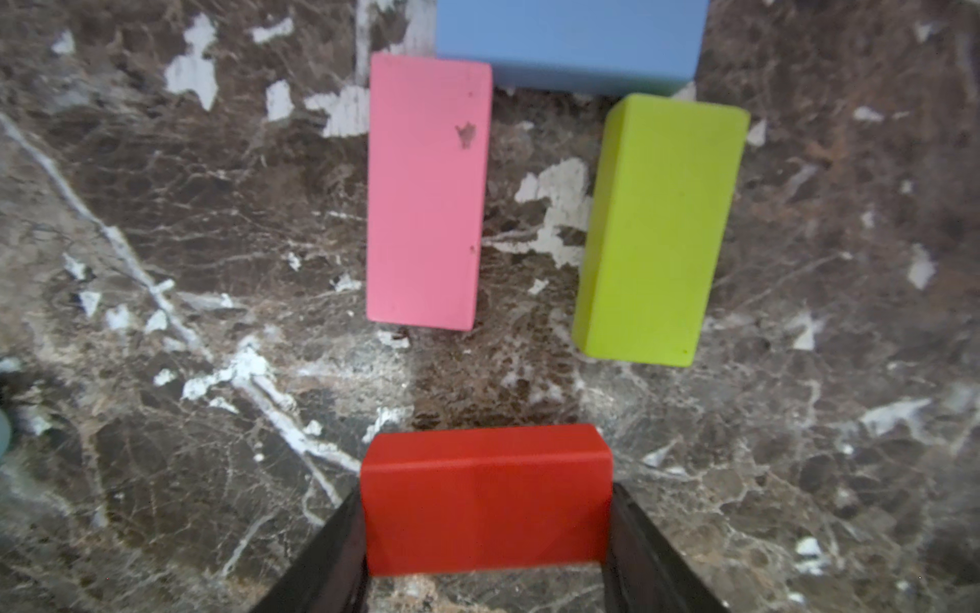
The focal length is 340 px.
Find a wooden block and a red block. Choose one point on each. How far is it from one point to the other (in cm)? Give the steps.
Wooden block: pixel (614, 47), depth ~ 7.8 cm
Red block: pixel (488, 499), depth ~ 8.6 cm
Offset in the image plane ~ 10.4 cm
Depth offset = 8.6 - 7.8 = 0.8 cm
Distance = sqrt(offset in the image plane**2 + depth offset**2) = sqrt(10.4**2 + 0.8**2) = 10.4 cm
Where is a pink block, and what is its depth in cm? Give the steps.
Pixel: (430, 96)
Edges: (368, 188), (484, 196)
Size in pixels = sqrt((484 - 368)**2 + (196 - 188)**2) = 116 px
Real size ~ 2.9 cm
Distance = focal length * real size / size in pixels = 340 * 2.9 / 116 = 8.5 cm
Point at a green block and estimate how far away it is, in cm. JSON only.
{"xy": [671, 143], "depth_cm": 8.1}
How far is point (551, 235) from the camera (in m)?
0.101
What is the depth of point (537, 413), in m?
0.113
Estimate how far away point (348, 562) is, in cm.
7.6
